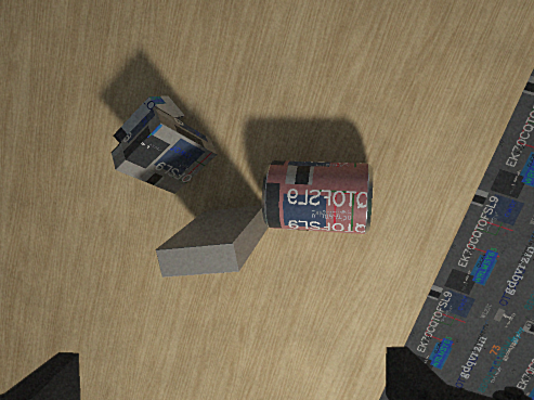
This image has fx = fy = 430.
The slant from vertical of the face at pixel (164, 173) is 40°.
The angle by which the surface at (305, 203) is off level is 3°.
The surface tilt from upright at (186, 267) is 90°.
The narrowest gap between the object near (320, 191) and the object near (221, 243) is 1.1 centimetres.
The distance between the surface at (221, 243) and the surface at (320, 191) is 11.0 centimetres.
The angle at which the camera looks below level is 71°.
